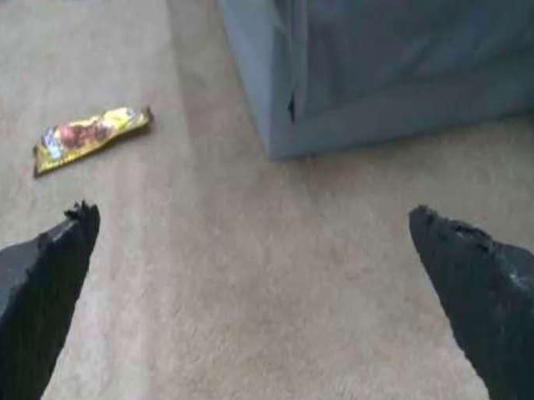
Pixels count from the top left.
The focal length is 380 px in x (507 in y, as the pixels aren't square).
the gold-brown snack wrapper longest dimension = 0.197m
width of the gold-brown snack wrapper = 0.059m
